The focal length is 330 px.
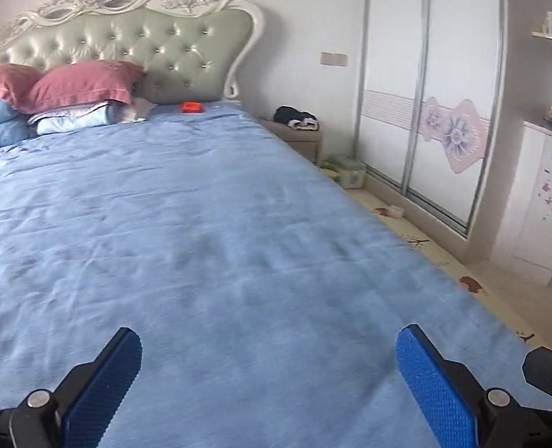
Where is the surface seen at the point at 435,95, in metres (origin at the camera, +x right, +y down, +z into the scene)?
(0.856, -0.696, 1.514)

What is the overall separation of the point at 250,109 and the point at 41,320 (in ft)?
6.609

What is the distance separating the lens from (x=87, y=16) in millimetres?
1431

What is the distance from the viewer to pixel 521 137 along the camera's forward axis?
1181 mm

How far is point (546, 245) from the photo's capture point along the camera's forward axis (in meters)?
1.186

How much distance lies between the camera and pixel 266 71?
1.989 meters

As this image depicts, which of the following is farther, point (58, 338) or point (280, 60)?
point (280, 60)

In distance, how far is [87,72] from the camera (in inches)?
49.97

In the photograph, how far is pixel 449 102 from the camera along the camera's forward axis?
56.38 inches

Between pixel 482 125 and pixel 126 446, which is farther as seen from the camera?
pixel 482 125

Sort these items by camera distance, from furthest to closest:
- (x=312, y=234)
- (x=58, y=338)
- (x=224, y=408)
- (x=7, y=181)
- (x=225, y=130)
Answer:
1. (x=225, y=130)
2. (x=7, y=181)
3. (x=312, y=234)
4. (x=58, y=338)
5. (x=224, y=408)

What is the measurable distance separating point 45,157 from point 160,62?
3.734 ft

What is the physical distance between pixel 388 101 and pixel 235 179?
1662mm

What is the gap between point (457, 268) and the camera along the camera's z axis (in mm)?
1356

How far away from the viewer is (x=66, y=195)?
54.9 cm

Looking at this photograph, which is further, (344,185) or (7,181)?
(344,185)

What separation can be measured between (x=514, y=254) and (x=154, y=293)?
5.431 feet

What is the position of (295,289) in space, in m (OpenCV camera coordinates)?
(0.020, 0.066, 0.329)

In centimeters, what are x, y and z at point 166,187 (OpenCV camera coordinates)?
(-20.2, -6.9, 58.2)

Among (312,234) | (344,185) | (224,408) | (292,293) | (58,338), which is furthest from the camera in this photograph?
(344,185)

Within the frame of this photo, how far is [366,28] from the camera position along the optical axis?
197.4 cm

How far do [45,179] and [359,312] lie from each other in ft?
2.440

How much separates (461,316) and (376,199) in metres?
1.832
